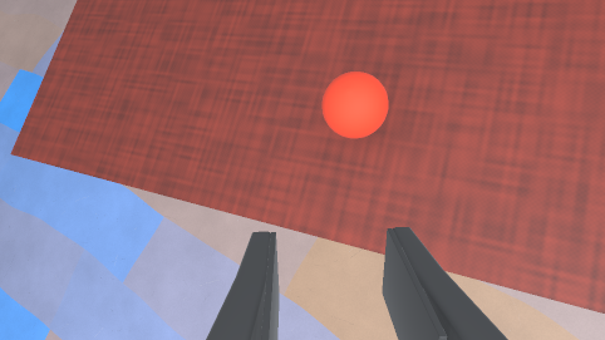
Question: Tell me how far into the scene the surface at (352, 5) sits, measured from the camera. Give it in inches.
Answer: It's roughly 11.1 inches from the lens.

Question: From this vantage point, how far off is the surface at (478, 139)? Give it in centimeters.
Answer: Its depth is about 22.6 centimeters.

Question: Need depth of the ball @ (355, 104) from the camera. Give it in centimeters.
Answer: That's 21.4 centimeters.

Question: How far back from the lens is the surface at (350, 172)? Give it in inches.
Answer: That's 9.7 inches.

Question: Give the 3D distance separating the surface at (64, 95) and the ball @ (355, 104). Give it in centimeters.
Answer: 30.9 centimeters

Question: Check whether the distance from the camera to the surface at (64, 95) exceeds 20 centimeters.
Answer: yes

